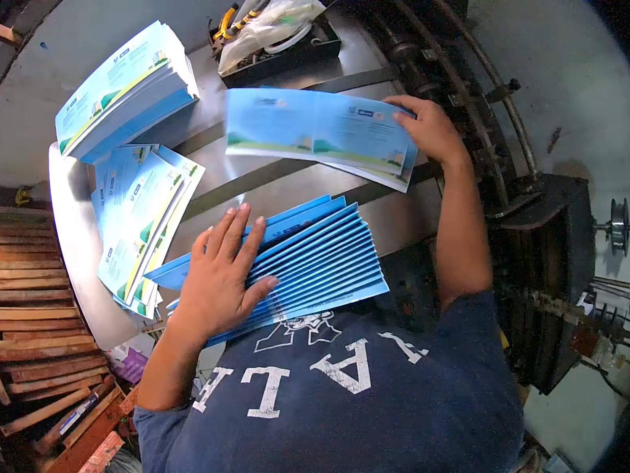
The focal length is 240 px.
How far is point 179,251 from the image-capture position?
1.336 ft

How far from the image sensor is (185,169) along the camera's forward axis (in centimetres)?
38.8

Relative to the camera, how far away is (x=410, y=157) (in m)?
0.379

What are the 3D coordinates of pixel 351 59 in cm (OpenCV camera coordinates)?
(8.0, -35.2, 38.5)

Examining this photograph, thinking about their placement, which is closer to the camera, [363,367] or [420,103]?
[363,367]

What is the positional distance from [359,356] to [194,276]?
8.30 inches

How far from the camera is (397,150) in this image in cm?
36.6

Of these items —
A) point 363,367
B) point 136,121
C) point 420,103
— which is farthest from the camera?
point 136,121

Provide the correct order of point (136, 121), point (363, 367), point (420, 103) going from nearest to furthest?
point (363, 367)
point (420, 103)
point (136, 121)

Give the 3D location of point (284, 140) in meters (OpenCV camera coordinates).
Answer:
(-0.049, -0.158, 0.377)

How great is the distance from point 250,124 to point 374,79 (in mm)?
258

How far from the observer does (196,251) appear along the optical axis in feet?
0.945

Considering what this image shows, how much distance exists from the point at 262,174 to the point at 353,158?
0.157 meters

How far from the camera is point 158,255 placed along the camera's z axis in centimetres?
40.0

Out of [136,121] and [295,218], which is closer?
[295,218]

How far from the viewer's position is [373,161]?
385mm

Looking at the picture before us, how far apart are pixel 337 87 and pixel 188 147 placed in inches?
12.06

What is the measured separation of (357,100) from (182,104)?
1.054 feet

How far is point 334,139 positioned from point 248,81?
0.633 ft

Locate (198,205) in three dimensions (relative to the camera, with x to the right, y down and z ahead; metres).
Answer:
(-0.211, -0.057, 0.403)

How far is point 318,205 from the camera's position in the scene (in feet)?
1.007

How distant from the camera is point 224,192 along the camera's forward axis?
0.405 metres
